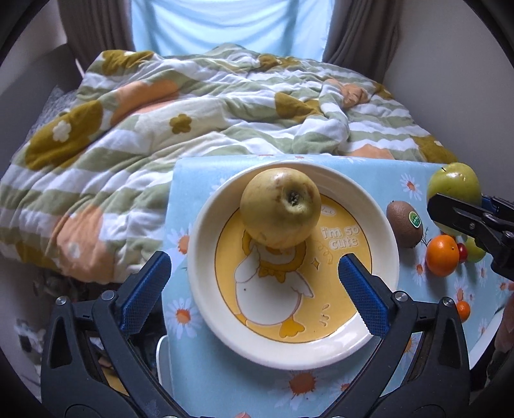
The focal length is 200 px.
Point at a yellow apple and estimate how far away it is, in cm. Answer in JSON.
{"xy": [281, 202], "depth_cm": 14.4}
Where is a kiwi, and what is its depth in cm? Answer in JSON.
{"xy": [404, 219], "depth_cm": 18.3}
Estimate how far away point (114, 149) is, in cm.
44.3
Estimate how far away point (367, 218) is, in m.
0.19
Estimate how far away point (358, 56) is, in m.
0.96
